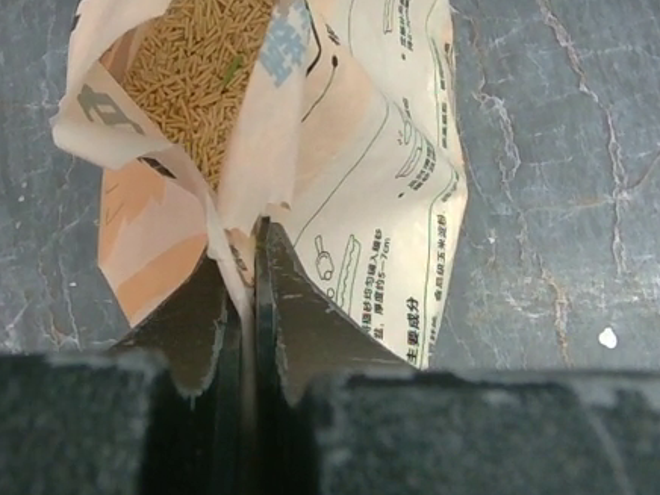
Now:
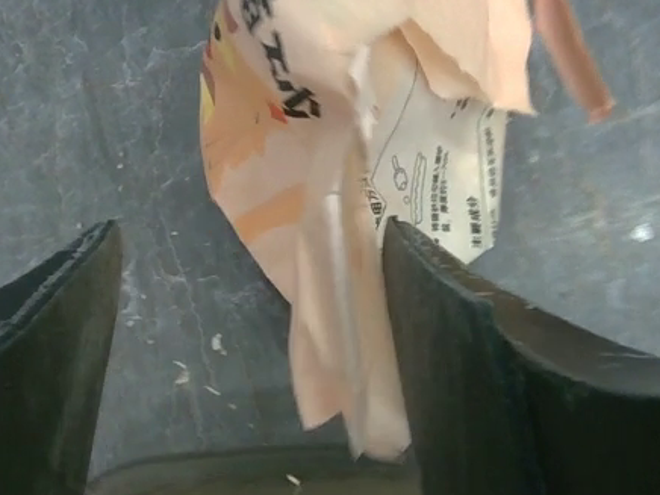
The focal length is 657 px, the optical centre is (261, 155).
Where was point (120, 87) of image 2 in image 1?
[34, 108]
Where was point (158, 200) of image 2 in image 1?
[59, 243]
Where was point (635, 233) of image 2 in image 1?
[600, 338]
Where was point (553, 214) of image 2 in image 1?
[509, 305]
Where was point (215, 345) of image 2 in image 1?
hidden
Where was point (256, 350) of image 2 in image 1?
hidden
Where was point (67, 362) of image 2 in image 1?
on the gripper
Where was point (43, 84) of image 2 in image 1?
out of view
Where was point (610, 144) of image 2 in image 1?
[578, 231]
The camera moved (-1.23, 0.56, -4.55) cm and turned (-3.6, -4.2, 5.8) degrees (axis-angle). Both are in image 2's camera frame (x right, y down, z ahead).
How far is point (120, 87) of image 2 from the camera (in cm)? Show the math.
Match in image 1: (34, 108)
Lens distortion: small
Corrected for the turn = (34, 108) rotated by (3.6, 4.2, -5.8) degrees = (80, 88)
Disparity in x = 80 - 120 = -40 px
Pixels from centre = 80 - 261 = -181 px
Depth = (focal length * move right - pixels from centre * move ahead) / disparity = (657 * (-1.23) - (-181) * (-4.55)) / (-40) = (-808.11 - 823.55) / (-40) = -1631.66 / (-40) = 40.8 cm
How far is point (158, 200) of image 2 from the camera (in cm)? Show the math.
Match in image 1: (59, 243)
Lens distortion: small
Corrected for the turn = (59, 243) rotated by (3.6, 4.2, -5.8) degrees = (119, 217)
Disparity in x = 119 - 158 = -39 px
Pixels from centre = 119 - 261 = -142 px
Depth = (focal length * move right - pixels from centre * move ahead) / disparity = (657 * (-1.23) - (-142) * (-4.55)) / (-39) = (-808.11 - 646.1) / (-39) = -1454.21 / (-39) = 37.3 cm
